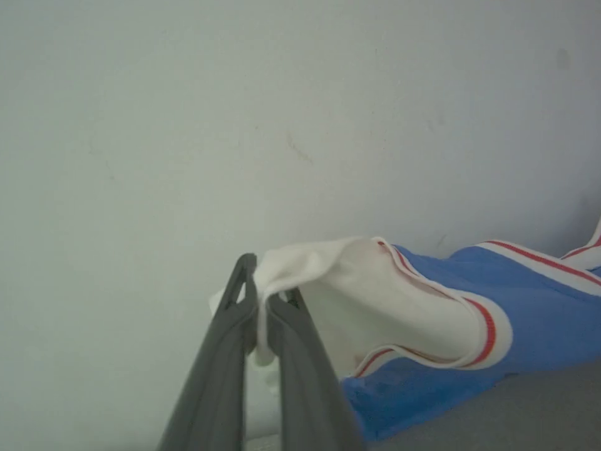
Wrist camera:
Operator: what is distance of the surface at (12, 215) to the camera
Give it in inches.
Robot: 7.7 inches.
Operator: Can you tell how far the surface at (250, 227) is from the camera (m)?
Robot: 0.237 metres.
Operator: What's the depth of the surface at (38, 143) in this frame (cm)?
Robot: 17.9 centimetres.
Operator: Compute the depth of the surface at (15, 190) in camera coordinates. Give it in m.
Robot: 0.189 metres.
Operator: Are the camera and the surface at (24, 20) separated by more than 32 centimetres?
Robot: Nope.
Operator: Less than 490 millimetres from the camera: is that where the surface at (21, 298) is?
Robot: Yep.
